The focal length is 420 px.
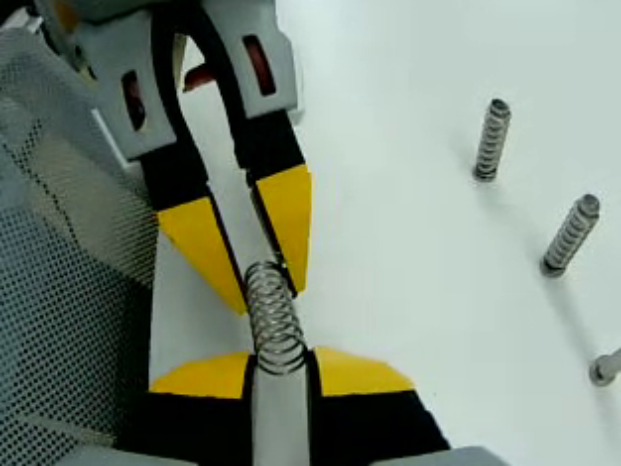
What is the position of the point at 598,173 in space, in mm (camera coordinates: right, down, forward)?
(209, -32, 247)

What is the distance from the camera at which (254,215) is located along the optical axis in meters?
0.27

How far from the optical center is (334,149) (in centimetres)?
29.4

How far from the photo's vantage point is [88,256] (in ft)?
0.85

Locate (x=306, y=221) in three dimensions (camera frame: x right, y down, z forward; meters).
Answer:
(-0.001, -0.004, 0.155)

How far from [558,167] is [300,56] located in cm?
25.1

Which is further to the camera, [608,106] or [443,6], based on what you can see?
[443,6]

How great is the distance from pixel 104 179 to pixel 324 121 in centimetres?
17.5

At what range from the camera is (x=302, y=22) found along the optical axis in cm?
40.7

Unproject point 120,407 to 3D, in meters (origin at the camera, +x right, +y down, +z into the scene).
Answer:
(-0.117, 0.117, 0.230)

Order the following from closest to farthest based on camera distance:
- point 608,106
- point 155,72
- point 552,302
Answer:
point 155,72 → point 552,302 → point 608,106

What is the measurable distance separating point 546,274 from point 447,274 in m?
0.06

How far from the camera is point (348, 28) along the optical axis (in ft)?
1.27

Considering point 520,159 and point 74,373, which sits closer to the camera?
point 74,373

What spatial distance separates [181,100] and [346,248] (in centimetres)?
21.6

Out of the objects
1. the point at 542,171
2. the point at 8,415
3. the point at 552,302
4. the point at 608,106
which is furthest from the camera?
the point at 608,106

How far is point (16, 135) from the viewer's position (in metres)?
0.22

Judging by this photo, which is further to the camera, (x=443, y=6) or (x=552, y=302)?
(x=443, y=6)

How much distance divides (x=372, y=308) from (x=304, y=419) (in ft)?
0.23

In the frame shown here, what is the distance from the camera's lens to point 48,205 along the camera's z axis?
0.790ft

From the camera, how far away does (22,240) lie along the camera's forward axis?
21.7cm

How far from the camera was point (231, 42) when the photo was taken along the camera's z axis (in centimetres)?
14.6

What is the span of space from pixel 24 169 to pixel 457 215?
282mm
